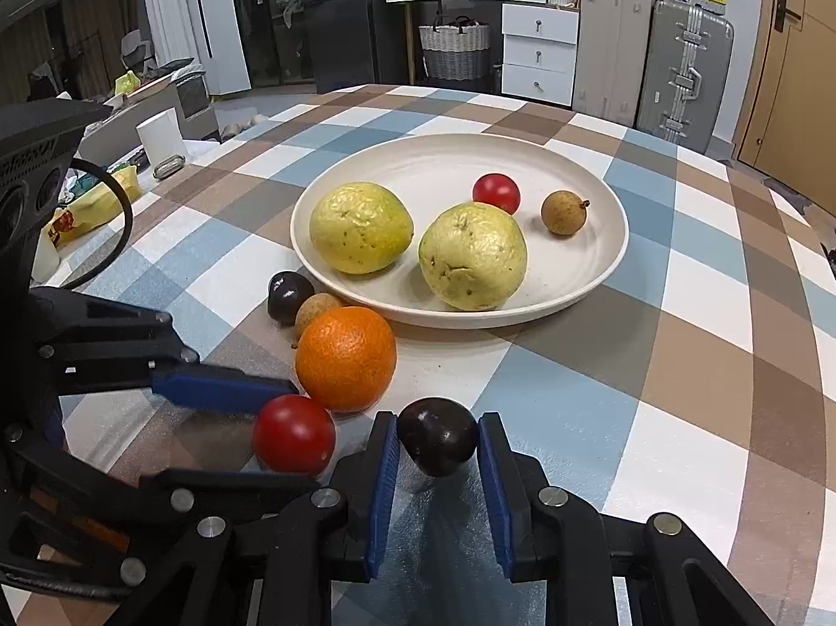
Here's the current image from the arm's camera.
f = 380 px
Input: What is wider in real life, the white cup or the dark plum?
A) the dark plum
B) the white cup
Output: B
Input: Does the dark plum need to move down or up in the image so that it reaches the white cup?
A) down
B) up
Output: B
Input: in this photo, which way does the dark plum have to slide to end up at the white cup: right or left?
A) left
B) right
Output: A
Input: camera-relative depth of the white cup versus the dark plum: farther or closer?
A) farther
B) closer
Output: A
